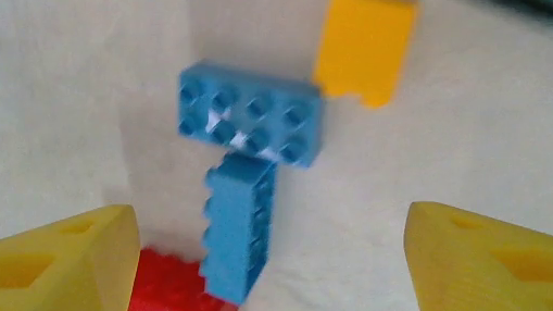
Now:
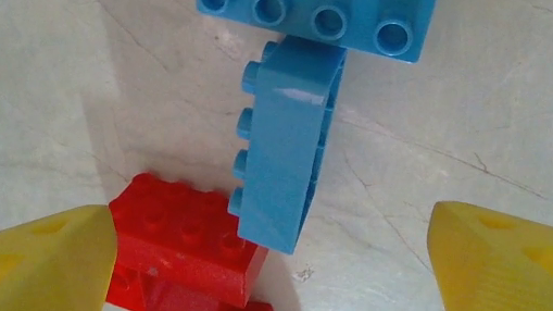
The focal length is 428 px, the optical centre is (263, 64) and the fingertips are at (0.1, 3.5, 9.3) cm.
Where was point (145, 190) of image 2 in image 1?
[146, 261]
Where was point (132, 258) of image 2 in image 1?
out of view
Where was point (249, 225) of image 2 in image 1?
[212, 283]
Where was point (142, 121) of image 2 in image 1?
[145, 207]
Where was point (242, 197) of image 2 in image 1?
[208, 262]
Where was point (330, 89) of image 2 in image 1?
[259, 186]
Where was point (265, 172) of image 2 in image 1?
[220, 242]
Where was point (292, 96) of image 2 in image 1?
[233, 191]
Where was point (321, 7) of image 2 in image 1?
[249, 135]
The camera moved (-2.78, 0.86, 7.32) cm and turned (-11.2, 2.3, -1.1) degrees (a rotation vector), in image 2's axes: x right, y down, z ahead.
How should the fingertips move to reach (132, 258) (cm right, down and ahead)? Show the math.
Match in image 1: out of view, so can't triangulate
Depth by eye ≈ 16.4 cm
Right of the camera = (x − centre x) × depth ÷ focal length = (132 − 263) × 16.4 ÷ 428 = -5.0 cm
Down from the camera = (y − centre y) × depth ÷ focal length = (258 − 64) × 16.4 ÷ 428 = 7.4 cm
From the fingertips = (right, down, depth) − fingertips = (-5.0, 7.4, 16.4) − (0.1, 3.5, 9.3) = (-5.1, 3.9, 7.1) cm
If I closed now, would that point be between the fingertips? no
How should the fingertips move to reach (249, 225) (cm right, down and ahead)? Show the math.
Match in image 1: (212, 283)
Lens distortion: small
Without the rotation = (212, 283) rotated by (11.2, -2.3, 1.1) degrees = (196, 186)
Parallax in x = 196 − 249 = -53 px
Pixels from centre = 196 − 263 = -67 px
Depth = (focal length × move right − pixels from centre × move ahead) ÷ parallax = (428 × (-2.78) − (-67) × 7.32) ÷ (-53) = (-1189.84 − (-490.44)) ÷ (-53) = -699.4 ÷ (-53) = 13.2 cm
Right of the camera = (x − centre x) × depth ÷ focal length = (249 − 263) × 13.2 ÷ 428 = -0.4 cm
Down from the camera = (y − centre y) × depth ÷ focal length = (225 − 64) × 13.2 ÷ 428 = 5.0 cm
From the fingertips = (right, down, depth) − fingertips = (-0.4, 5.0, 13.2) − (0.1, 3.5, 9.3) = (-0.5, 1.5, 3.9) cm
If I closed now, would that point be between the fingertips? no
